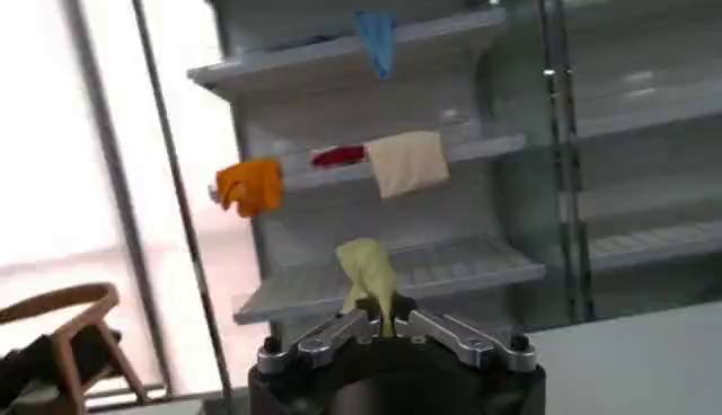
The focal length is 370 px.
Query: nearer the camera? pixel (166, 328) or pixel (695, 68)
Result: Pixel (695, 68).
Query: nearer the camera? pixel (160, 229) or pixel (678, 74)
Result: Pixel (678, 74).
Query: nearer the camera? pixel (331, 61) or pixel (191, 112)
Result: Pixel (331, 61).
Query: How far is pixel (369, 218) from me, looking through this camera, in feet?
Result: ~4.6 feet.
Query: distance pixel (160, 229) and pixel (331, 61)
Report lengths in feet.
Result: ~3.9 feet.
